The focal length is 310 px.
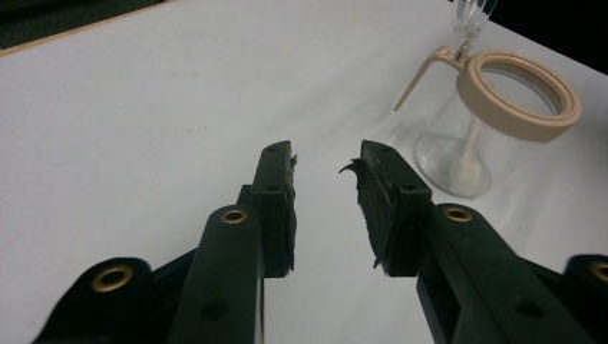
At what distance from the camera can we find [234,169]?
0.246 metres

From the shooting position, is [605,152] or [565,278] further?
[605,152]

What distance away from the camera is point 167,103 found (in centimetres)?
27.4

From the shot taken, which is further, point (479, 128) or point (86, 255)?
point (479, 128)

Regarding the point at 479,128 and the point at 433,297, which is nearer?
the point at 433,297

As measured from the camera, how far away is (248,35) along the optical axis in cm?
35.7

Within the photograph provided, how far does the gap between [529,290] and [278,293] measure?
0.536 feet

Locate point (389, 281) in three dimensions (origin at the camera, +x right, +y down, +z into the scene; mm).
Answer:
(59, 75, 214)

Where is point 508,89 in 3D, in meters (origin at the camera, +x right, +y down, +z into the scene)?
(0.156, -0.063, 0.236)

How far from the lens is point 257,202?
0.080 meters

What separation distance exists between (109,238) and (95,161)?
0.067m

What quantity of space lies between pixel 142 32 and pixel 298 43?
0.169 meters

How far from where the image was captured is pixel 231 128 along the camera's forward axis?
10.64 inches

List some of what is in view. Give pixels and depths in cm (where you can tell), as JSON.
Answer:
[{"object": "white tabletop", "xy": [145, 121], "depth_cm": 25.9}, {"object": "clear glass jar", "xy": [461, 152]}]

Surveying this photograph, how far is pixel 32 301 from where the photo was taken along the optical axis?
0.564 ft

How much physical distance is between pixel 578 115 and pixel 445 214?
0.660 ft

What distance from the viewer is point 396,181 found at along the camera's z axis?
3.24 inches

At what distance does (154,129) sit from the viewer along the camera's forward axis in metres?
0.255
